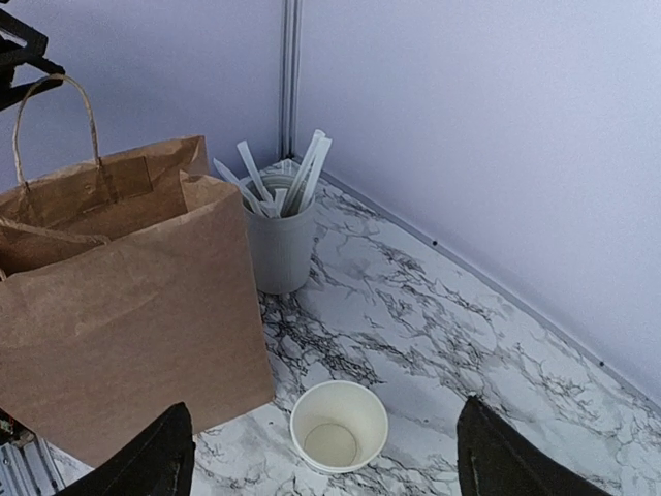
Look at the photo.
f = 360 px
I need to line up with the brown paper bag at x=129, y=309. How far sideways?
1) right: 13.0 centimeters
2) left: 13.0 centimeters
2
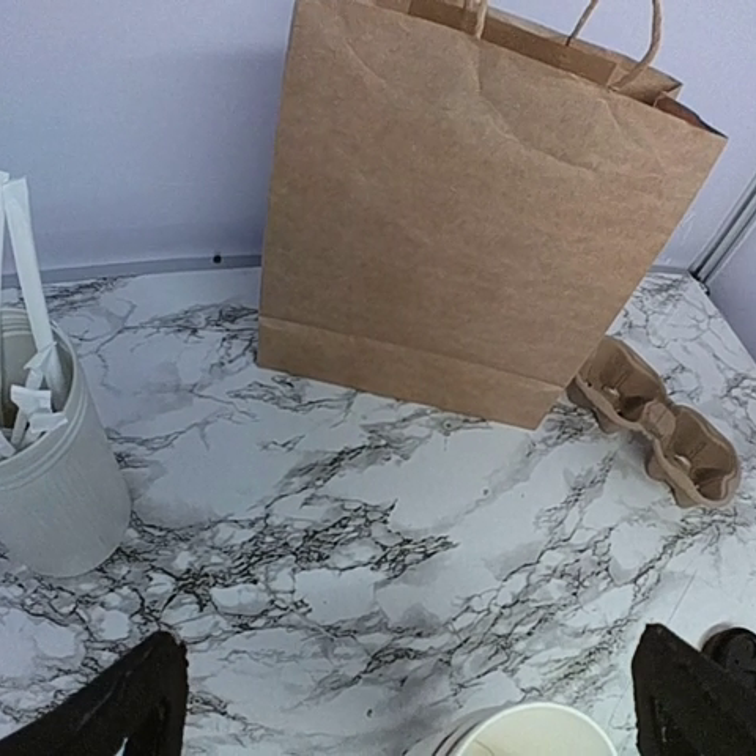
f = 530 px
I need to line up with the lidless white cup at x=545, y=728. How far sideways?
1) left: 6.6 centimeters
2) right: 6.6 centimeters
2
